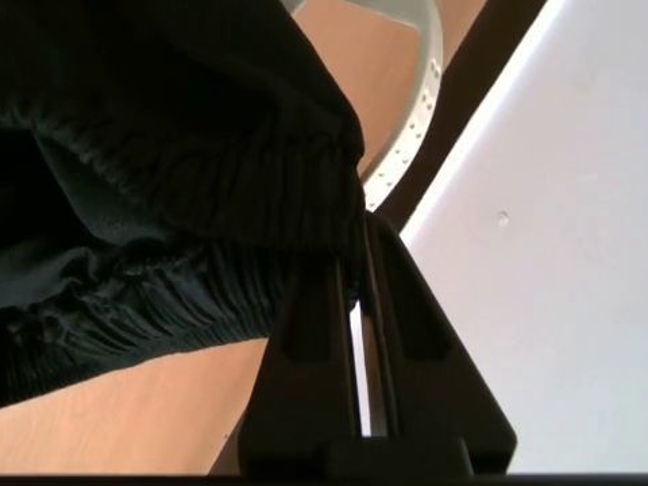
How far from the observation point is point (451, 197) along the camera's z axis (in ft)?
2.15

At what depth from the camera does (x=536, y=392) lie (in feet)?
1.64

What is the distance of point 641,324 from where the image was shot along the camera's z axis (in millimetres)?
437

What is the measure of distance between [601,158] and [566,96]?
0.10m

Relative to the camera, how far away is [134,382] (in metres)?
0.70

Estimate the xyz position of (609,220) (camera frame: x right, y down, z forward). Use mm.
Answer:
(312, -24, 481)

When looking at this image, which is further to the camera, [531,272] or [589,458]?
[531,272]

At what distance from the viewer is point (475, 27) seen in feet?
2.17

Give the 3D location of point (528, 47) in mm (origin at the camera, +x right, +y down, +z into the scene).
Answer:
(283, -270, 606)

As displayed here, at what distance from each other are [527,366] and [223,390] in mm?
532

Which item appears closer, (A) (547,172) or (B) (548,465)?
(B) (548,465)

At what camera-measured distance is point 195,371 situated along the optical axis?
29.65 inches

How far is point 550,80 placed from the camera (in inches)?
22.59

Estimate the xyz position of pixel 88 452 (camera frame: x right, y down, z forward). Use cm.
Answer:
(-39.7, 35.4, 72.2)

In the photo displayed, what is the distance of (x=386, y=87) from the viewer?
24.26 inches

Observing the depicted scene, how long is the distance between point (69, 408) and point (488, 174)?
719 millimetres

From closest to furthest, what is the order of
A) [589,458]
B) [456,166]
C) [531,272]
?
[589,458], [531,272], [456,166]

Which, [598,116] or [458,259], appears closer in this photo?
[598,116]

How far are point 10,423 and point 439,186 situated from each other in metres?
0.74

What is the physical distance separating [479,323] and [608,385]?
0.518 feet

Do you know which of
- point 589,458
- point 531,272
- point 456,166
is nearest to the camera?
point 589,458

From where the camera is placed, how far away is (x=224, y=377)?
79.2cm

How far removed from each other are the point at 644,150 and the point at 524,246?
0.16 metres
